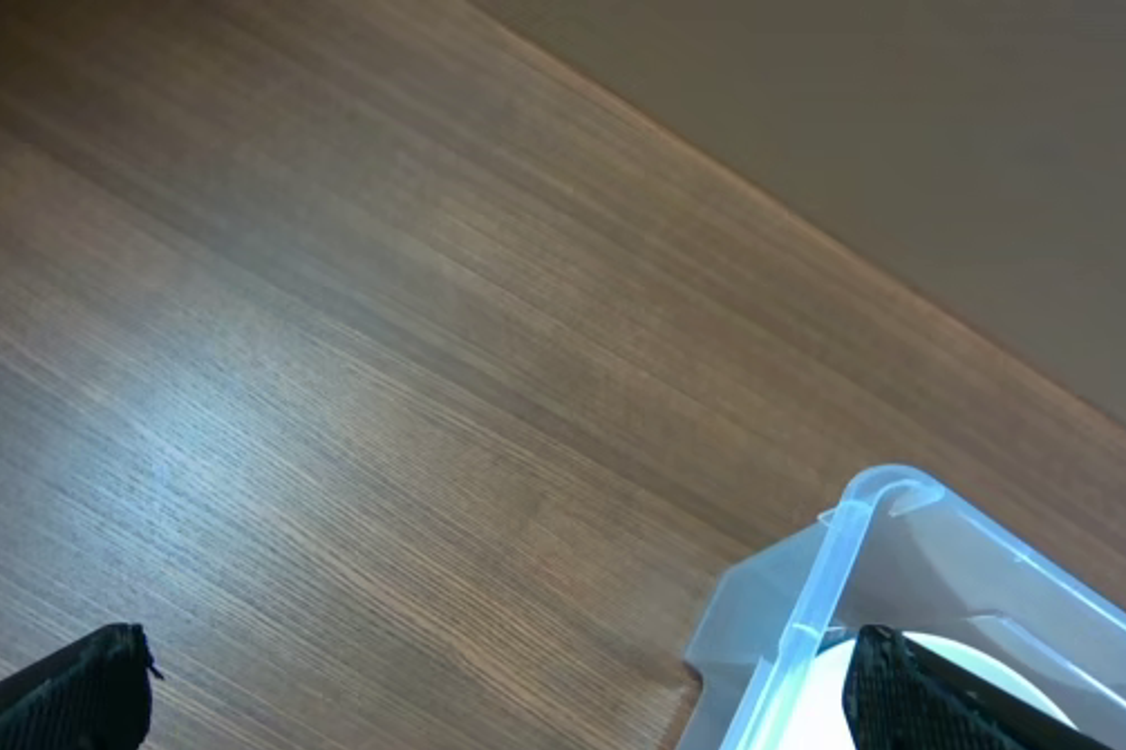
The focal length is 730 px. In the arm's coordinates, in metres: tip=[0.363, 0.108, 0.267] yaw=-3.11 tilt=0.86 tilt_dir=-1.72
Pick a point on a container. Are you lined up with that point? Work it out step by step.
Container: at (907, 563)
Going straight down, the gripper lands at: (383, 685)
Gap right in the picture ≈ 0.228 m
Gap up in the picture ≈ 0.053 m
Picture right, in the arm's axes = (cos(yaw), sin(yaw)) = (cos(-3.11), sin(-3.11)) = (-1.000, -0.032)
Picture up, in the arm's axes = (-sin(yaw), cos(yaw)) = (0.032, -1.000)
Move = gap right × picture right + gap up × picture up = 0.228 × (-1.000, -0.032) + 0.053 × (0.032, -1.000) = (-0.226, -0.060) m
Goal = tip + move = (0.363, 0.108) + (-0.226, -0.060) = (0.137, 0.048) m
Distance to move = √((-0.226)² + (-0.060)²) = 0.234 m
Lined up (within 0.02 m)? 0.234 ≥ 0.02, so no
